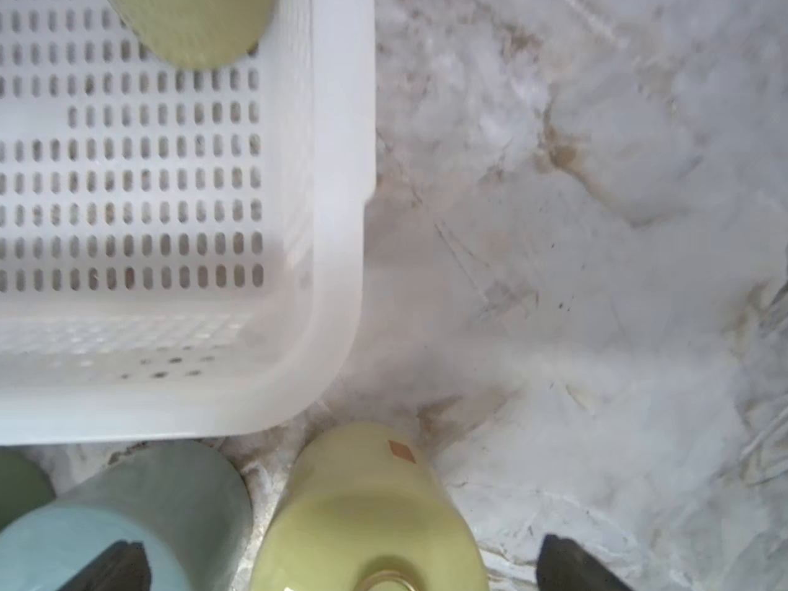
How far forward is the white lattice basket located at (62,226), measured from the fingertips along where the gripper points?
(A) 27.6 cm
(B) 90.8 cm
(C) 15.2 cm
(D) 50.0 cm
(C) 15.2 cm
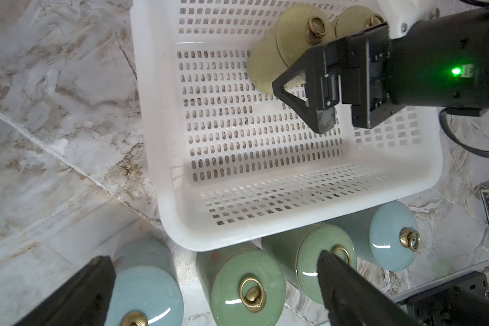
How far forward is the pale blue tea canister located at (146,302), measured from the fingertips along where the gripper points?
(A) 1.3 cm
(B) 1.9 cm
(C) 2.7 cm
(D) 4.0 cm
(D) 4.0 cm
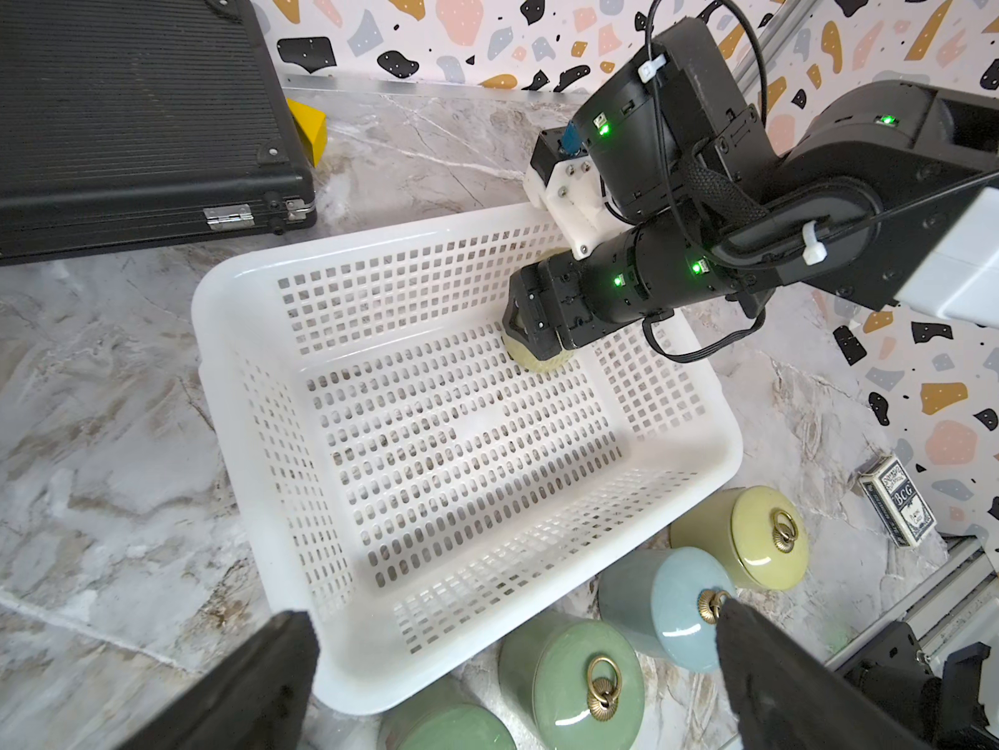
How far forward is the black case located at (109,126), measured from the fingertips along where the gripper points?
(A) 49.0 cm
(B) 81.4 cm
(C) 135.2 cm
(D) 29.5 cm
(D) 29.5 cm
